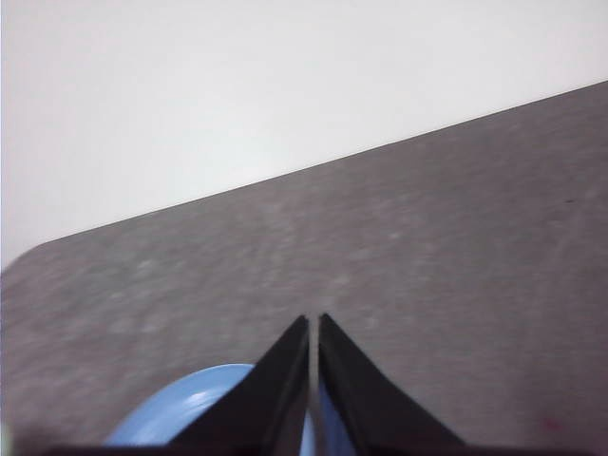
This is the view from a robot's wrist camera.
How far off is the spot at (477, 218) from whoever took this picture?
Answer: 48.5 cm
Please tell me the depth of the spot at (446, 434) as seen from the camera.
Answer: 6.9 cm
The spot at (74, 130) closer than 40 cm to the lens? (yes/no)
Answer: no
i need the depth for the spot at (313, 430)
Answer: 33.9 cm
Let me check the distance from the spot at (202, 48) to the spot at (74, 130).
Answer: 30.7 cm
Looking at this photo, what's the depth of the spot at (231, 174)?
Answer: 81.7 cm
